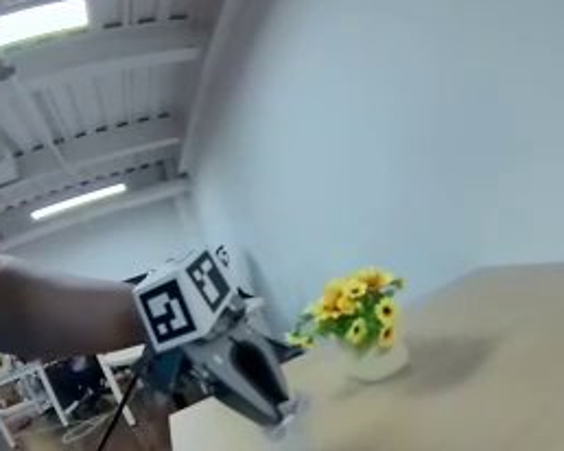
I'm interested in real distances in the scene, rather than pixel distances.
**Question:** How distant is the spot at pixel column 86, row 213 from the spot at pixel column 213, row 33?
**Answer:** 3.55 metres.

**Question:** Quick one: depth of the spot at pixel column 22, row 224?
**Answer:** 4.38 metres.

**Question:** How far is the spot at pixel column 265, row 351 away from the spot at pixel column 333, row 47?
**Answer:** 1.39 metres.

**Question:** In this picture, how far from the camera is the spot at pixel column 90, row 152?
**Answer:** 3.75 metres.

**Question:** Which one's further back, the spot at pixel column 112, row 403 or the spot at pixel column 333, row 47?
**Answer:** The spot at pixel column 112, row 403.

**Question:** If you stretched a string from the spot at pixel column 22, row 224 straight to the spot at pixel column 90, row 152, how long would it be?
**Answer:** 1.85 metres.

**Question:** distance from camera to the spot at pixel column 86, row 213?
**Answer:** 4.66 metres.

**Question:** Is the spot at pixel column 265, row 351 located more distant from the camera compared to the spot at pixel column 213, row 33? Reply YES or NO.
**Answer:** NO.

